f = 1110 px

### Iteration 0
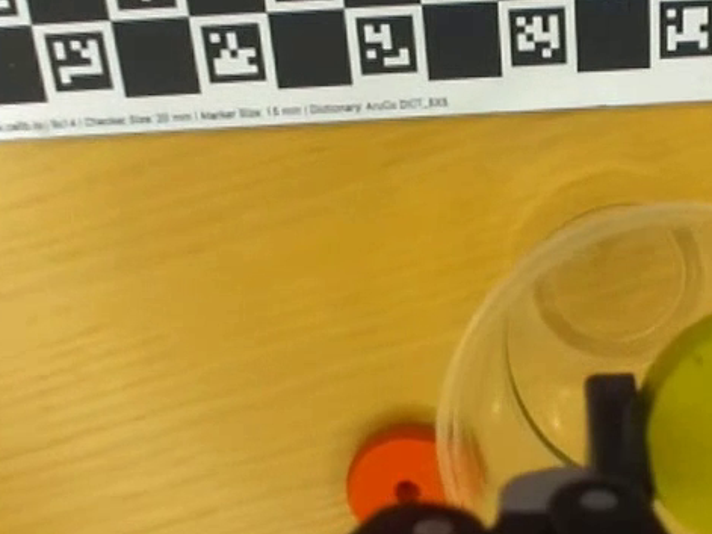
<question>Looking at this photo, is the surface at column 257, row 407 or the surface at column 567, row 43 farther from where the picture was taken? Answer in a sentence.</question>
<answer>The surface at column 257, row 407, it's more distant.</answer>
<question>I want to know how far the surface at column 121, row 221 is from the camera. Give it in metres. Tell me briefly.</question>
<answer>0.329 metres, roughly.</answer>
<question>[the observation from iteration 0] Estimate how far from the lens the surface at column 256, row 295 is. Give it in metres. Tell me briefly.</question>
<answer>About 0.331 metres.</answer>
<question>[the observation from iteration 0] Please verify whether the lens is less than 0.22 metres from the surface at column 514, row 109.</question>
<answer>No</answer>

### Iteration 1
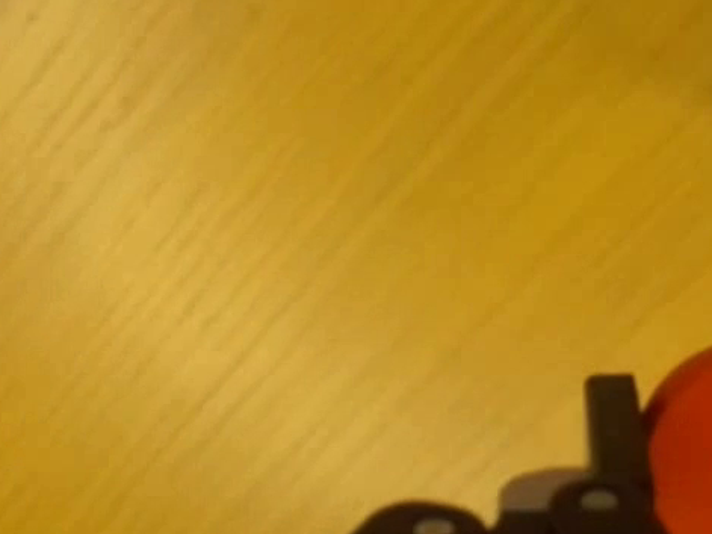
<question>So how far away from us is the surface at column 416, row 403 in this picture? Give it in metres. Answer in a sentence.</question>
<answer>The depth is 0.259 metres.</answer>
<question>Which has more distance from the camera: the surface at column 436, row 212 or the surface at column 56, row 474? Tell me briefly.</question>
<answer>The surface at column 56, row 474, by depth.</answer>
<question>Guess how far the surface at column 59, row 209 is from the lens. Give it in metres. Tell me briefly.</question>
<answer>Around 0.257 metres.</answer>

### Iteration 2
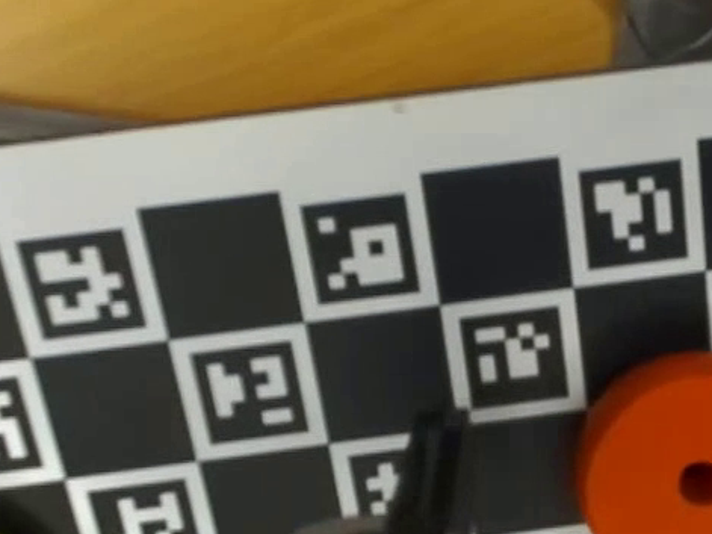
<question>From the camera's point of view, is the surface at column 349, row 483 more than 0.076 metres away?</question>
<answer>Yes</answer>

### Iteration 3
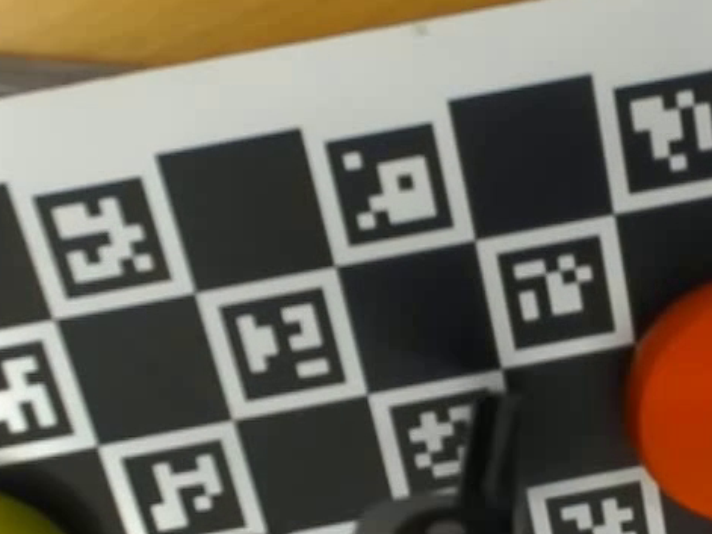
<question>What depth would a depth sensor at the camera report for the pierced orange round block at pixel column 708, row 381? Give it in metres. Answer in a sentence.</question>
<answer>That's 0.148 metres.</answer>
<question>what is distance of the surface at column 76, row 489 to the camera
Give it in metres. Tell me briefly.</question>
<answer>Close to 0.173 metres.</answer>
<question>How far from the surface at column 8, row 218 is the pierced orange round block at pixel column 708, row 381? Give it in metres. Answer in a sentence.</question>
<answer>I get 0.098 metres.</answer>
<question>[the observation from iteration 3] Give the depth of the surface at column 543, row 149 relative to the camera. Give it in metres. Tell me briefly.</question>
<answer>0.151 metres.</answer>
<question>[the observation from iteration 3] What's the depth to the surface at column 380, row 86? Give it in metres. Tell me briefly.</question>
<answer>About 0.151 metres.</answer>
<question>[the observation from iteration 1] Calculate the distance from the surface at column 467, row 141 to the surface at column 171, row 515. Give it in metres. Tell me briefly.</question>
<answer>Around 0.118 metres.</answer>
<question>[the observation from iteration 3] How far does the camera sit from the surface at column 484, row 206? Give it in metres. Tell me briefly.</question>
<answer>Maybe 0.154 metres.</answer>
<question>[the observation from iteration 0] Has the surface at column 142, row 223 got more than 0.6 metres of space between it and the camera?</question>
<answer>No</answer>
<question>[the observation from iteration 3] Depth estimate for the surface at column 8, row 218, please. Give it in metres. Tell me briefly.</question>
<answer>Somewhere near 0.162 metres.</answer>
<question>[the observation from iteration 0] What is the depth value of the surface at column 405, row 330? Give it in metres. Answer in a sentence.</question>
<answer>It's roughly 0.329 metres from the lens.</answer>
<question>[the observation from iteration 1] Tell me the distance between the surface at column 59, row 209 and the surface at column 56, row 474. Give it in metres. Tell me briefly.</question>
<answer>Looks like 0.066 metres.</answer>
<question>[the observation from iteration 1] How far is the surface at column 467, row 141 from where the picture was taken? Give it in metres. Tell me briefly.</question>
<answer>0.236 metres.</answer>
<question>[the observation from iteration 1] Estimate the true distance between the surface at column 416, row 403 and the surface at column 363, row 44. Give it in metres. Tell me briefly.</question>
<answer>Somewhere around 0.083 metres.</answer>
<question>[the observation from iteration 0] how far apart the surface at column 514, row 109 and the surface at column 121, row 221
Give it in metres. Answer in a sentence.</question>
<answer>It comes to 0.115 metres.</answer>
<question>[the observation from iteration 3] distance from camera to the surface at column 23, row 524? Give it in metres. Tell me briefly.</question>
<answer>Close to 0.169 metres.</answer>
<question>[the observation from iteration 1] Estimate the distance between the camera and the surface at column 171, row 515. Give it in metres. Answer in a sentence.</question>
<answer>I'd say 0.279 metres.</answer>
